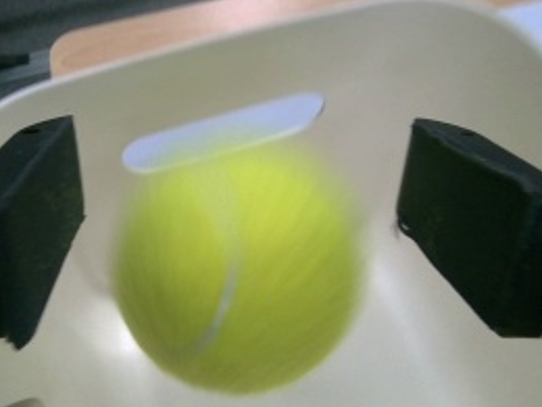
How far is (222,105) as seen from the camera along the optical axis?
16.5cm

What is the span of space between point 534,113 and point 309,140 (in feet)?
0.276

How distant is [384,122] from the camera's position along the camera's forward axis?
19.7 centimetres

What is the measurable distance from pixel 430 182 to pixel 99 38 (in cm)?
33.1

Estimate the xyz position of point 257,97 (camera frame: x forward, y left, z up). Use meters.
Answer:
(0.168, 0.005, 0.040)

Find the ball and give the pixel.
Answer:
(238, 268)

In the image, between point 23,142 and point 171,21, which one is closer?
point 23,142

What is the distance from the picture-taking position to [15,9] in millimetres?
1227

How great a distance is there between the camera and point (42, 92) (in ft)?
0.420

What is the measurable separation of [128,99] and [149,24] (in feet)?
0.823

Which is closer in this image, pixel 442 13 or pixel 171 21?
pixel 442 13

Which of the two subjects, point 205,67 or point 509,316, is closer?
point 509,316

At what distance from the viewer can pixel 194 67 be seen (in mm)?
145

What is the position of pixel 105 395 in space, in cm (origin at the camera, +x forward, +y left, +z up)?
(21.1, 8.0, -9.2)

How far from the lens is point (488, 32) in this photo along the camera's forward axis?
0.148 m

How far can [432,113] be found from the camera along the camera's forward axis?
18.3 cm

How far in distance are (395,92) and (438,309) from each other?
0.374ft

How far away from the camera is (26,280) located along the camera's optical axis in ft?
0.248
